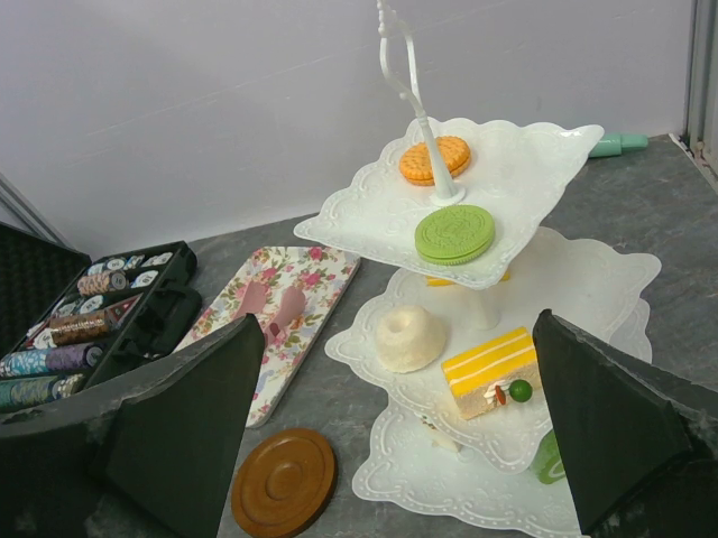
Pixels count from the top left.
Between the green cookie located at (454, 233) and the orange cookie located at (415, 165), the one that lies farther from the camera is the orange cookie.
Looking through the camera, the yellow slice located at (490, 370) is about 31.4 cm away.
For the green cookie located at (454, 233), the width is 4.5 cm.
